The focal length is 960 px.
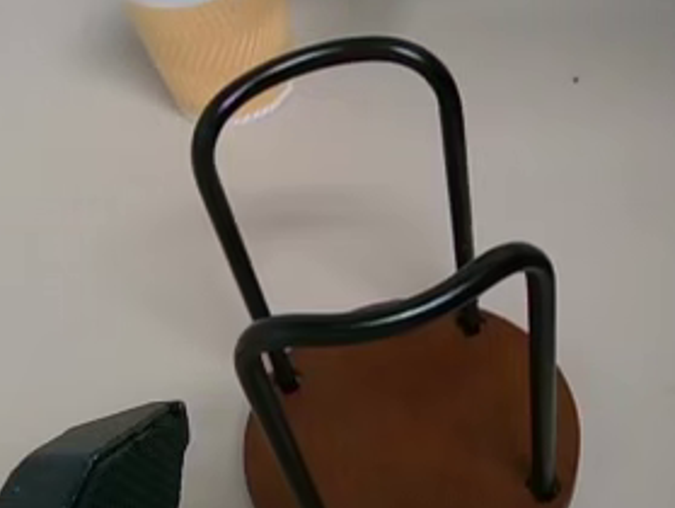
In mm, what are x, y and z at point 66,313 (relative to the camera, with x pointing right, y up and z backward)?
(-98, -22, -347)

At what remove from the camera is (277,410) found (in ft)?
0.675

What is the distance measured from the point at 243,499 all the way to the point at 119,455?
0.214m

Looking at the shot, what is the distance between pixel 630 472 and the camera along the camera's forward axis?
10.94 inches

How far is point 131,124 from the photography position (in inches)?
15.92

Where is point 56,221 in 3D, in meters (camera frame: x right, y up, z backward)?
(-0.110, 0.012, -0.377)

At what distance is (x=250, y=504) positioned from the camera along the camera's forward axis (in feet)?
0.944

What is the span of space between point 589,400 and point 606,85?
0.145 metres

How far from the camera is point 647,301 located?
31.7cm

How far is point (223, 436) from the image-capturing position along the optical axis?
11.94 inches

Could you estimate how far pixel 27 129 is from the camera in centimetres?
41.4

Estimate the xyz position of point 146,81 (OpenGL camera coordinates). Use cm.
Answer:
(-8.3, 7.5, -42.0)

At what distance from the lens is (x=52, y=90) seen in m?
0.426

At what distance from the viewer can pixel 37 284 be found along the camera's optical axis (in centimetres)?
35.9
